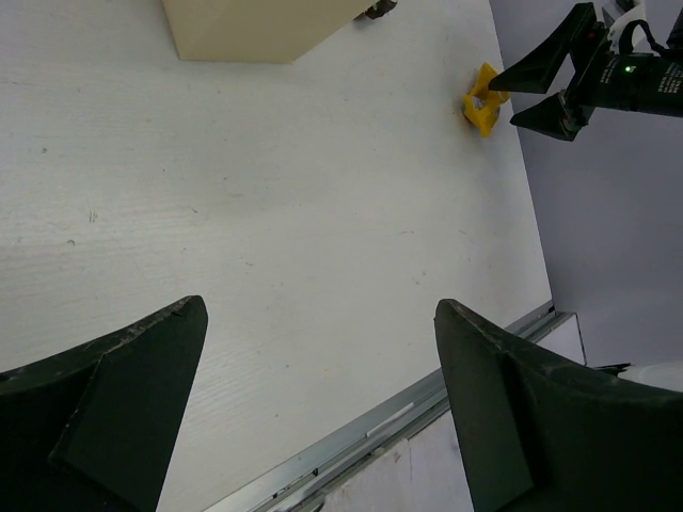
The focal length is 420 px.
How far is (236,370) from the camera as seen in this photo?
304 millimetres

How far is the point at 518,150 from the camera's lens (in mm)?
674

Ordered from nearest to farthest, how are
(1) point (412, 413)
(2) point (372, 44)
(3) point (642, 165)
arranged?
(1) point (412, 413)
(2) point (372, 44)
(3) point (642, 165)

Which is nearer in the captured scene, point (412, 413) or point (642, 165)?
point (412, 413)

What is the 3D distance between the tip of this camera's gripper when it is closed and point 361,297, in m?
0.252

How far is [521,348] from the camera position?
0.310 feet

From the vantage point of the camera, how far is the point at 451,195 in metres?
0.526

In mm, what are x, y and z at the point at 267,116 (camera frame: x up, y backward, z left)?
(121, -352, 56)

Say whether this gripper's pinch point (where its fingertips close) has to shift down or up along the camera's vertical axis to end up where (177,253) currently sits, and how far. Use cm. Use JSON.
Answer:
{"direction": "up", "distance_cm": 2.1}

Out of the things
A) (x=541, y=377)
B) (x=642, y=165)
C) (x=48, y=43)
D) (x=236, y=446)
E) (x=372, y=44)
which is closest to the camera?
(x=541, y=377)

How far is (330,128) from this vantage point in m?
0.399

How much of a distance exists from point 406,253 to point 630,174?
43.8 centimetres

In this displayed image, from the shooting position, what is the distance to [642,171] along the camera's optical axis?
24.57 inches

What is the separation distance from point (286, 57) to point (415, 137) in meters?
0.191

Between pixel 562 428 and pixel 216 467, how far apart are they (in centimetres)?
27.5

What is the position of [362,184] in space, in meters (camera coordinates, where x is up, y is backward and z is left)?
(0.076, -0.419, -0.029)

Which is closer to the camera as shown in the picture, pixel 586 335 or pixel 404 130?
pixel 404 130

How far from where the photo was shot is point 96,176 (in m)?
0.259

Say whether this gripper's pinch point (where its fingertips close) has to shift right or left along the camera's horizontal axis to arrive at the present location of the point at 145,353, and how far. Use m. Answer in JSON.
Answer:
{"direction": "left", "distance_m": 0.042}

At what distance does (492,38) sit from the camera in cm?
66.7

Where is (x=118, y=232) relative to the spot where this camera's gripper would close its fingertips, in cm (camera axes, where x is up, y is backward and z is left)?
(3.5, -11.4, 13.0)

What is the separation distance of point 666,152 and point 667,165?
0.020 metres

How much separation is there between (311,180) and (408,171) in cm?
14.5

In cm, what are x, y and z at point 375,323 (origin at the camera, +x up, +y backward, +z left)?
(-6.2, -40.6, -4.0)

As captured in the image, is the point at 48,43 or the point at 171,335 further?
the point at 48,43

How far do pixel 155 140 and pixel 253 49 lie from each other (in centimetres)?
10.8

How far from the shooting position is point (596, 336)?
0.716 m
